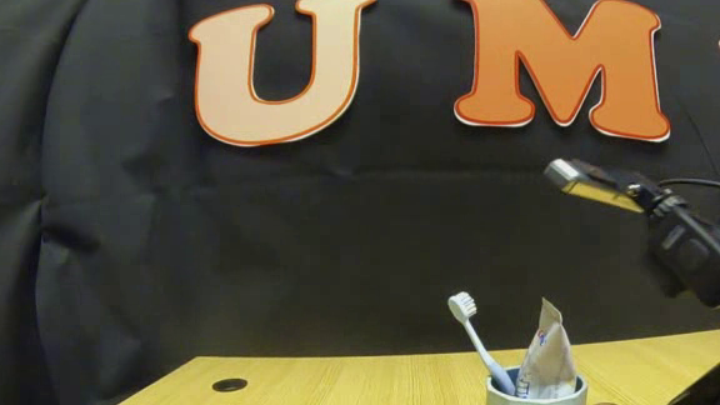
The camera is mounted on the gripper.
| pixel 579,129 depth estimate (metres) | 0.556 |
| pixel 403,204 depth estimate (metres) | 0.582 |
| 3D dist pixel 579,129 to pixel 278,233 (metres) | 0.499 |
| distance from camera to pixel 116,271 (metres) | 0.581 |
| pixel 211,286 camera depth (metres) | 0.617 |
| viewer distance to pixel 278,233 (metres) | 0.603 |
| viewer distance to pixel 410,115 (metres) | 0.578 |
